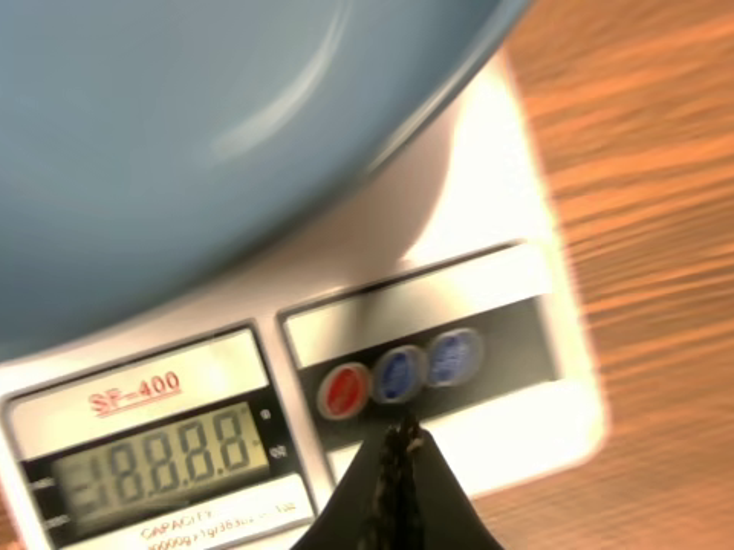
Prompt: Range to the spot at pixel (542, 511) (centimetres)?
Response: 13.9

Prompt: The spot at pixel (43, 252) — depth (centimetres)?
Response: 11.5

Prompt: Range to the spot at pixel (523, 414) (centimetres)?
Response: 12.5

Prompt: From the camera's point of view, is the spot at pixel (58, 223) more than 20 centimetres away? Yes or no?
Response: No.

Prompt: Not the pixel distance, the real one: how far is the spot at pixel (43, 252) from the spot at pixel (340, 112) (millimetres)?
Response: 73

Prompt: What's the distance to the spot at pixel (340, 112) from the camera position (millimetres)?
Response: 118

